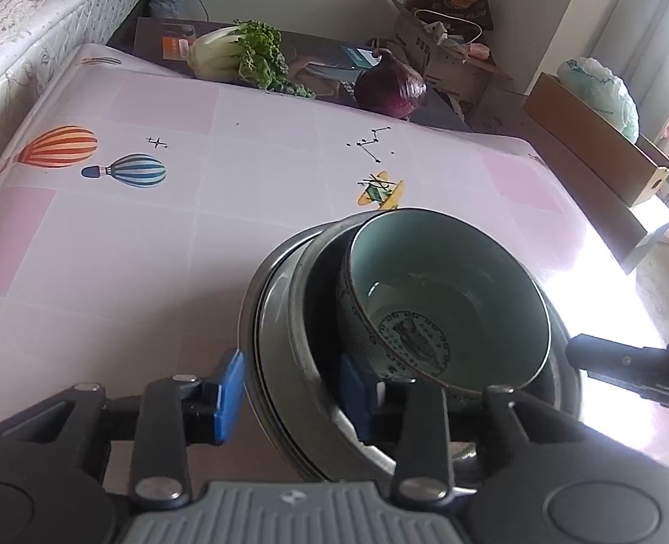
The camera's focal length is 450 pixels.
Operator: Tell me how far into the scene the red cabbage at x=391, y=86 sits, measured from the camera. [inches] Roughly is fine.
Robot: ~22 inches
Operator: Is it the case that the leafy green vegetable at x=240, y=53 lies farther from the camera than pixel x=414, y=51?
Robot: Nope
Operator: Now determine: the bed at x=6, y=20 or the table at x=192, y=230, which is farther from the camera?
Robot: The bed
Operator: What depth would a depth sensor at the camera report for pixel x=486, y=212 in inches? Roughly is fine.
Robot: ~17 inches
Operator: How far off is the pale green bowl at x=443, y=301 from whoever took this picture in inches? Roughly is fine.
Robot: ~9 inches
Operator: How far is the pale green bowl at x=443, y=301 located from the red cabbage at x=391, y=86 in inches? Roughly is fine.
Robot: ~17 inches
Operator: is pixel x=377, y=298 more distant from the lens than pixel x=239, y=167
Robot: Nope
